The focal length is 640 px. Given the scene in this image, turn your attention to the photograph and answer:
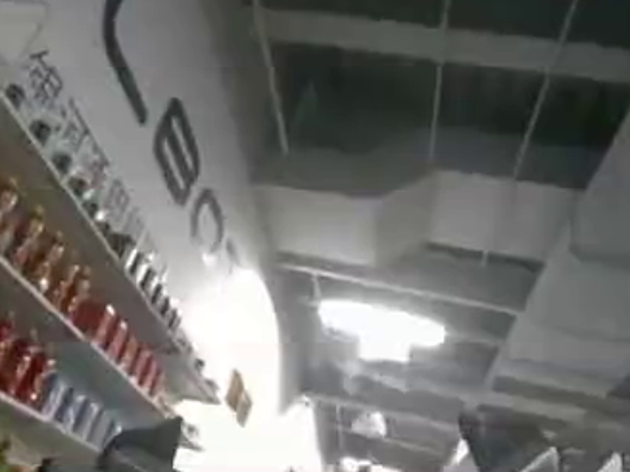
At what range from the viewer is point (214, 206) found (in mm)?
4128

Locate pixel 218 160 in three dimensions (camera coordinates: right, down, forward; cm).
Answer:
(-62.1, -47.8, 408.2)

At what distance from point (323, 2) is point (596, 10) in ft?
4.734

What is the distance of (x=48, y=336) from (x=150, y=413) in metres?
1.068

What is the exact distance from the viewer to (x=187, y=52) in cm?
339.5

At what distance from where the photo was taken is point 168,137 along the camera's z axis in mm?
3313

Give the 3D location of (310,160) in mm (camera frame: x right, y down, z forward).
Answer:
(-41, -565, 4859)

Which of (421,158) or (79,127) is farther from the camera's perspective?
(421,158)

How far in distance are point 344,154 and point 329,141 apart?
0.182 m

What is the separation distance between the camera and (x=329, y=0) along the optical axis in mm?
3722

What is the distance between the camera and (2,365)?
186.6cm

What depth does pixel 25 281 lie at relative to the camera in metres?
1.846

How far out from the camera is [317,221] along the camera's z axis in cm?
507.7

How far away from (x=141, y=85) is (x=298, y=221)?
2.368m

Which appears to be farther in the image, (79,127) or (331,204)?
(331,204)

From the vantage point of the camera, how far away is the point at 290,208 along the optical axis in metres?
5.011
